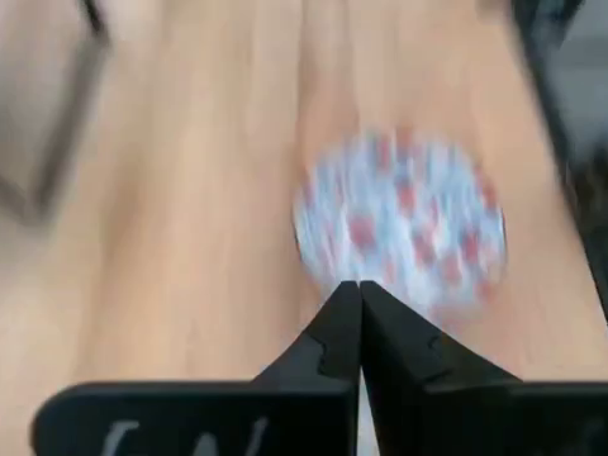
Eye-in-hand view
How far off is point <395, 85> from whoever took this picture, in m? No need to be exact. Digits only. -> 0.35
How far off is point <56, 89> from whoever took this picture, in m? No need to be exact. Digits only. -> 0.36
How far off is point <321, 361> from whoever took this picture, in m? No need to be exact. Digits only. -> 0.06
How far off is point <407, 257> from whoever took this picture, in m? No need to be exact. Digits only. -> 0.23
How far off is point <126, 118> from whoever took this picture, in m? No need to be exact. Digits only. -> 0.34
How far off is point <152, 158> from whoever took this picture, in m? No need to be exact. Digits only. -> 0.32
